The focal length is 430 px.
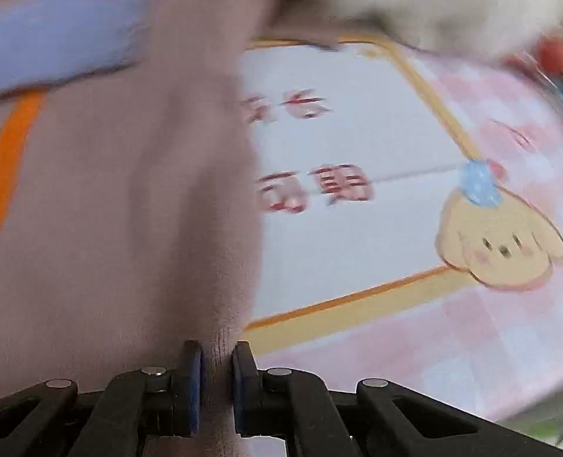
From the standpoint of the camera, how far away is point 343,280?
0.204m

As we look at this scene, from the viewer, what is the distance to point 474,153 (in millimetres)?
274

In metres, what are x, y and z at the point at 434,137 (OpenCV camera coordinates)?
(0.102, -0.060, 0.274)

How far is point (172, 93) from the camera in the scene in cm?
20.1

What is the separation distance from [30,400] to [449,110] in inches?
12.11

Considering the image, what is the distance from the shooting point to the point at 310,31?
1.000ft

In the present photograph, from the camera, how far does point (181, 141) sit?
0.186 meters

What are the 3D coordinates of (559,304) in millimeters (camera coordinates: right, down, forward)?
(167, 41, 219)

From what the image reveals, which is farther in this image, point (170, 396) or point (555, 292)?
point (555, 292)

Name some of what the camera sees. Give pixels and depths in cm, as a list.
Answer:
- white panel (349, 232): 22.0 cm

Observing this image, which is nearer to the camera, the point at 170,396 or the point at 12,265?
the point at 170,396

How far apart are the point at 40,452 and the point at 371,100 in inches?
10.87

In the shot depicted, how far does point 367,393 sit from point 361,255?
130 mm

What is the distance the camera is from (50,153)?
18.0 cm

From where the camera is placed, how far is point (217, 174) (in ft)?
0.596

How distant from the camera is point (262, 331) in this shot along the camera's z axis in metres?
0.183

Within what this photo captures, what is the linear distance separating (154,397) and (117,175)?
0.115 meters

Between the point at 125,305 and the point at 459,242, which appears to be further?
the point at 459,242
